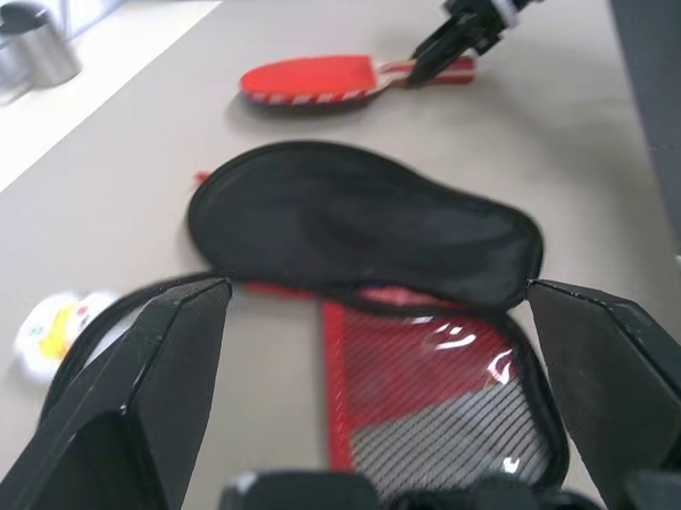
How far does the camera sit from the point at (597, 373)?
7.5 cm.

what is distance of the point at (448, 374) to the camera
24.5 cm.

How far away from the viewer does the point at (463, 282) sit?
28.6 cm.

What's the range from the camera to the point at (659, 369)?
6.3 cm.

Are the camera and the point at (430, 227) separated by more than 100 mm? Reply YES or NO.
YES.

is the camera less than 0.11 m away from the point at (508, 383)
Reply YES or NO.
NO.

